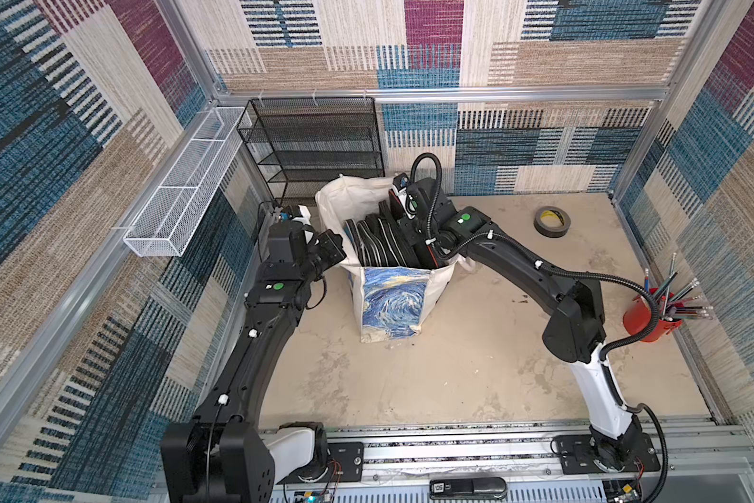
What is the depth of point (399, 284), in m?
0.764
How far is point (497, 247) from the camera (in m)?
0.604
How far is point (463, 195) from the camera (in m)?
1.267
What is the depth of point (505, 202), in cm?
121.5
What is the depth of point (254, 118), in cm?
94.6
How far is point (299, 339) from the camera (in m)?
0.929
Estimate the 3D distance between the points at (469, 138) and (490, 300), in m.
0.488
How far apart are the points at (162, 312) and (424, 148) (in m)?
0.783
